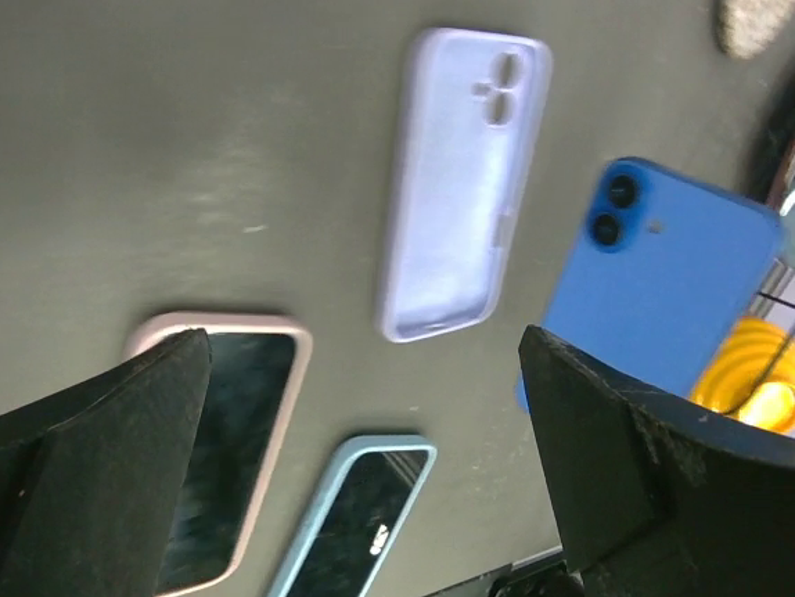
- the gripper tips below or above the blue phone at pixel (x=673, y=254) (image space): below
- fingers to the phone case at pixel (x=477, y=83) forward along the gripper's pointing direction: 147mm
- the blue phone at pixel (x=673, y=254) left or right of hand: right
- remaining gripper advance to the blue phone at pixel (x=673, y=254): 61mm
